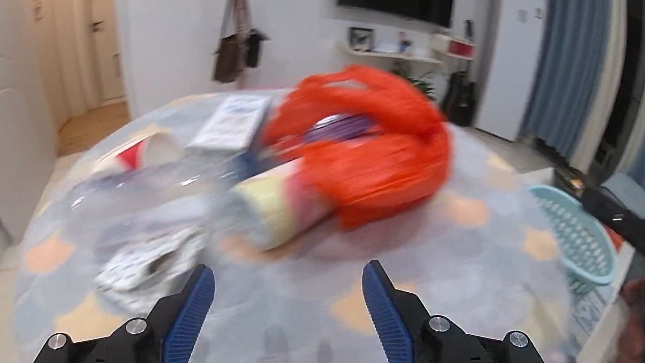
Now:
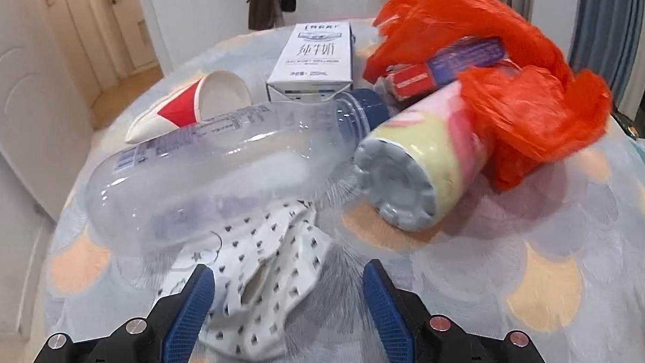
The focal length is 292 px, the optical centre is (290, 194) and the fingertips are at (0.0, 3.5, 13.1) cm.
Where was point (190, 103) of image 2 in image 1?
[139, 152]
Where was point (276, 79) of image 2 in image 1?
[195, 144]
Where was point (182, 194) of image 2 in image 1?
[125, 214]
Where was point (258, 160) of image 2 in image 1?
[177, 198]
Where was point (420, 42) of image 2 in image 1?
[299, 120]
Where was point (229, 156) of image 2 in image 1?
[158, 193]
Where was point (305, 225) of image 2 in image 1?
[195, 241]
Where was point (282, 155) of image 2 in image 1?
[192, 197]
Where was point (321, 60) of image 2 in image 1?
[233, 130]
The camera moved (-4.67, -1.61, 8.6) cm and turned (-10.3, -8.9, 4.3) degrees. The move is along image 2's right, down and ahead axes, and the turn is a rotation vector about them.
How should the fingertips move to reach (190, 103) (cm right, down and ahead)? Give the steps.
Same point in image 1: (139, 152)
Lens distortion: too large to triangulate
Depth by eye ≈ 19.2 cm
Right of the camera ≈ -7.2 cm
Down from the camera ≈ -6.5 cm
Offset = (right, down, depth) - fingertips = (-7.2, -6.5, 19.2) - (0.0, 3.5, 13.1) = (-7.2, -10.0, 6.1) cm
Between the fingers? no
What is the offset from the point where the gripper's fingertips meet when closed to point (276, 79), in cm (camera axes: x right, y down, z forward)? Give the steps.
Same point in image 1: (195, 144)
Lens distortion: too large to triangulate
Depth by eye ≈ 19.7 cm
Right of the camera ≈ -1.0 cm
Down from the camera ≈ -8.2 cm
Offset = (right, down, depth) - fingertips = (-1.0, -8.2, 19.7) - (0.0, 3.5, 13.1) = (-1.0, -11.7, 6.6) cm
Between the fingers? no
